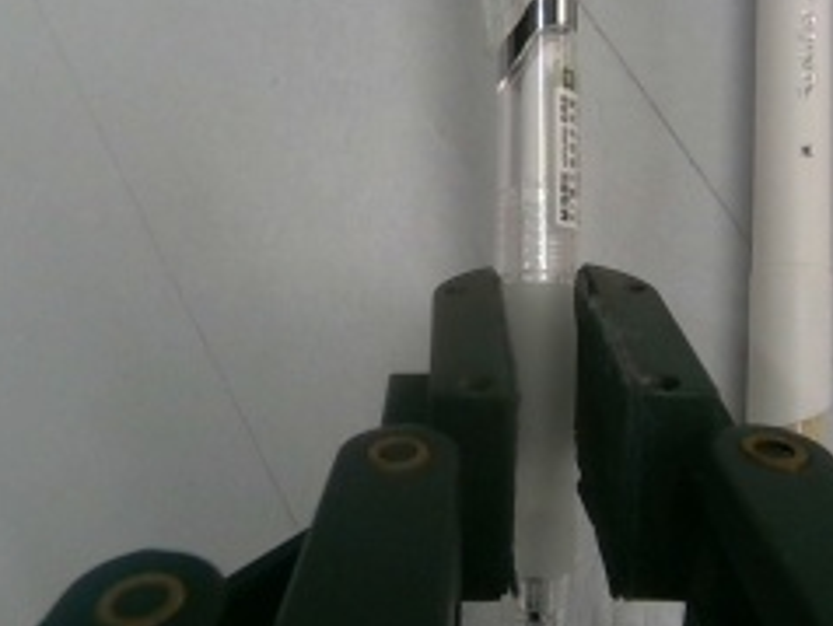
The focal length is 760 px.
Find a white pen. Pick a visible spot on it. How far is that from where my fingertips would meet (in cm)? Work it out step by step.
Where the fingertips would meet: at (531, 333), depth ≈ 11.2 cm
White pen: at (792, 134), depth ≈ 12.8 cm
Ahead = object depth − fingertip depth = 12.8 − 11.2 = 1.6 cm
Right of the fingertips ≈ 4.5 cm
Down from the fingertips ≈ -3.3 cm
Straight-line distance = √(ahead² + right² + down²) = √(1.6² + 4.5² + (-3.3)²) = 5.8 cm
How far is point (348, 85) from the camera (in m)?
0.14
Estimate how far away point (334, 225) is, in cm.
13.8
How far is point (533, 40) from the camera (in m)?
0.09
